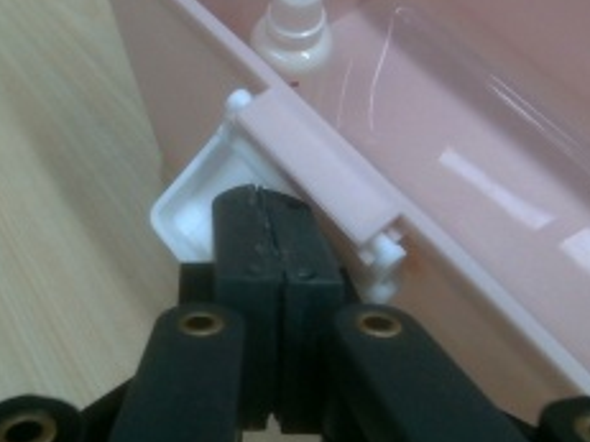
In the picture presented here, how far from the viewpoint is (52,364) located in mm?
196

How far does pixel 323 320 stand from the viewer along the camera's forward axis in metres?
0.076

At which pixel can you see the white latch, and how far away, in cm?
(195, 190), 9.6 cm

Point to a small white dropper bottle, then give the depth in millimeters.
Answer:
[297,21], 186 millimeters

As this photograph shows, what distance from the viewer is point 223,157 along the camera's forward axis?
9.3 cm

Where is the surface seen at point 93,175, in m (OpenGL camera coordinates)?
(-0.088, 0.020, -0.231)

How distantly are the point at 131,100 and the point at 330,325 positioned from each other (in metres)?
0.207

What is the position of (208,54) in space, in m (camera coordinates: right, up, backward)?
(-0.016, 0.030, -0.097)

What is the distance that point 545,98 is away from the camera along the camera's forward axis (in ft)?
0.826

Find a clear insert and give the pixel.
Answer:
(494, 146)

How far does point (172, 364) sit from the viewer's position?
2.40 inches

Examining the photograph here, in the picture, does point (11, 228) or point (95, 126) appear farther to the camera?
point (95, 126)

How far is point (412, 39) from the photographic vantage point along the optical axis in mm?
274

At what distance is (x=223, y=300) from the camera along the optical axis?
75 millimetres

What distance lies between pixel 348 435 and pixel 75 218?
183mm

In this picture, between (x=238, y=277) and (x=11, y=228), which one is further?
(x=11, y=228)

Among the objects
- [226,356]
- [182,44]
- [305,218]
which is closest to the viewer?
[226,356]

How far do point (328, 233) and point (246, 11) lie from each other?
0.165 meters

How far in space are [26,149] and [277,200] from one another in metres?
0.189

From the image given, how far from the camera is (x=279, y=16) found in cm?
18.7
